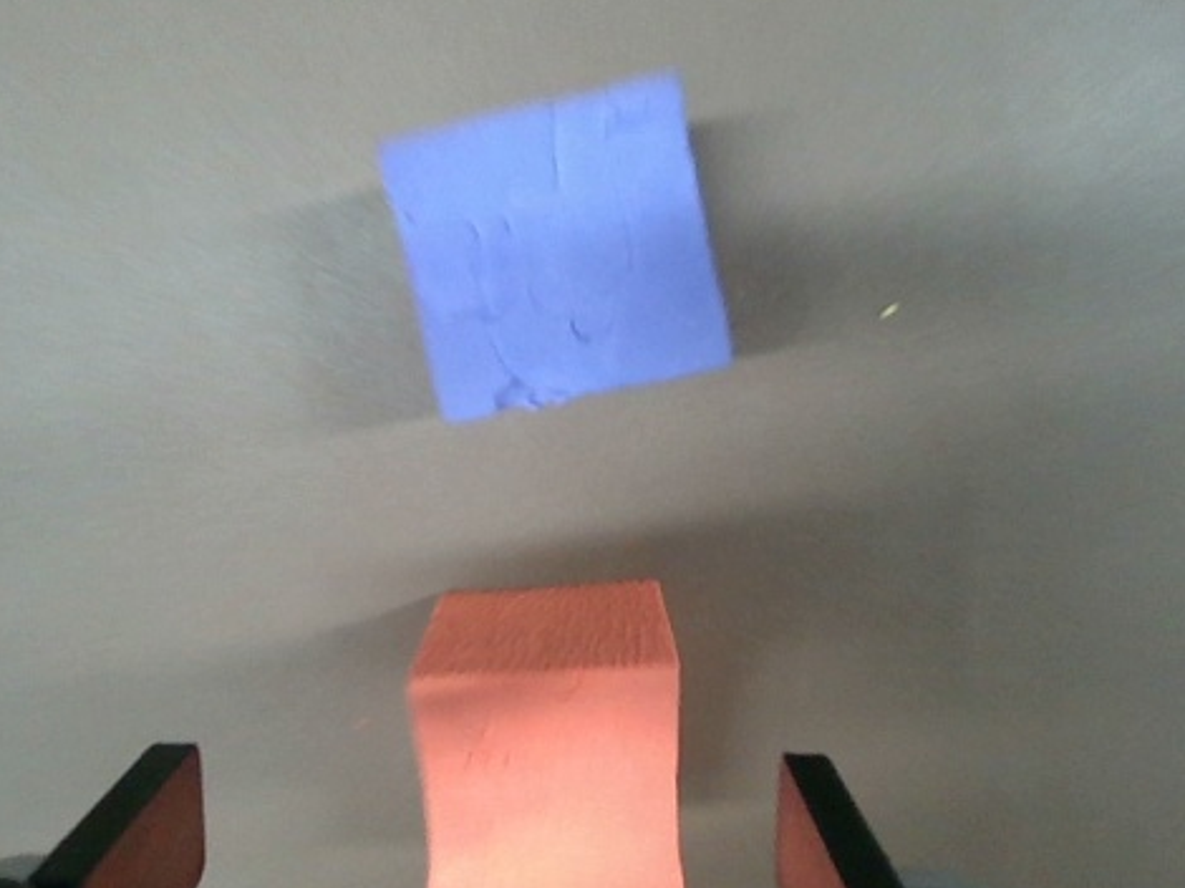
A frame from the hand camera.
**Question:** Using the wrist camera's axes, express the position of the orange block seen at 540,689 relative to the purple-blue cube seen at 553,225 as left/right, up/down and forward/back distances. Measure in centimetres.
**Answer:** left: 0.3, down: 9.5 and forward: 1.0

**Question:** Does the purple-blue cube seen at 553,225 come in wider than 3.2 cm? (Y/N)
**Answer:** Y.

